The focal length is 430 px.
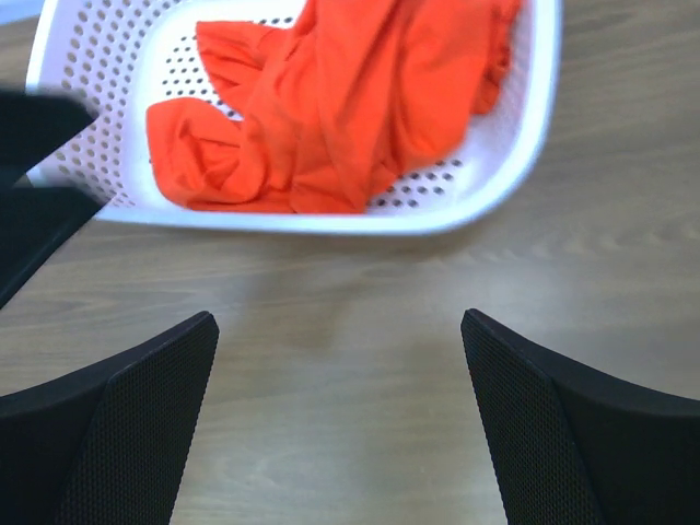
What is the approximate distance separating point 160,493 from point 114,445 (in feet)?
0.094

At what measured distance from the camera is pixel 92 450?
3.18 inches

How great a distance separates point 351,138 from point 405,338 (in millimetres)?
145

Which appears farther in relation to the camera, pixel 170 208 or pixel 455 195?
pixel 170 208

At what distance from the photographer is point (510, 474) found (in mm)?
106

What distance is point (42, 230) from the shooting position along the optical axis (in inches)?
5.66

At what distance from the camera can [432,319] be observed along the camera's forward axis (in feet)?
1.025

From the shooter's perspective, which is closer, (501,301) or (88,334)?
(501,301)

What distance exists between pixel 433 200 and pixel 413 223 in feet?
0.311

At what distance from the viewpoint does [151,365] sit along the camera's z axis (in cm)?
10.3

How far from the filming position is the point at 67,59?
13.04 inches

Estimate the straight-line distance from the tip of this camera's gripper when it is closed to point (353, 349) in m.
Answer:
0.178

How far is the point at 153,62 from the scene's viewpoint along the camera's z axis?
1.314ft

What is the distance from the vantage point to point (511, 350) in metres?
0.104

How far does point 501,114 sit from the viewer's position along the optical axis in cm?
29.2

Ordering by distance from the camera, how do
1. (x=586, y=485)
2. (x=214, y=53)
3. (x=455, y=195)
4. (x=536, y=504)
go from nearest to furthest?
(x=586, y=485) < (x=536, y=504) < (x=455, y=195) < (x=214, y=53)

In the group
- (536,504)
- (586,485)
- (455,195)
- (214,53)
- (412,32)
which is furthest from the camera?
(214,53)

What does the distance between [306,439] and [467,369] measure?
0.421ft

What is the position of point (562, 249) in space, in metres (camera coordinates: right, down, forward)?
(0.147, -0.011, 0.301)

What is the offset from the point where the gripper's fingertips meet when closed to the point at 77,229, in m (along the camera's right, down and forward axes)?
(-0.091, -0.032, 0.000)

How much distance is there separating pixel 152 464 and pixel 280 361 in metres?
0.230

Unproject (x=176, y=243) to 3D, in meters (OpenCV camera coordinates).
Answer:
(-0.150, -0.019, 0.368)

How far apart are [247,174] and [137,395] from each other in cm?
26.3

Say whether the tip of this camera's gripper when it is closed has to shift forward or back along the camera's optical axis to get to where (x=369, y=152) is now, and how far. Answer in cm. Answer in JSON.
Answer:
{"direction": "forward", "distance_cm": 12.5}

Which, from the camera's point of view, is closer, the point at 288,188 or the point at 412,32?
the point at 412,32

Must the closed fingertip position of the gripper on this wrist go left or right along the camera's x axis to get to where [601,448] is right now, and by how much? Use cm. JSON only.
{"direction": "right", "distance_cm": 4.4}

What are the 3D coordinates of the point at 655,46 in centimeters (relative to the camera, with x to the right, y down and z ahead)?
(21.9, -15.8, 30.8)
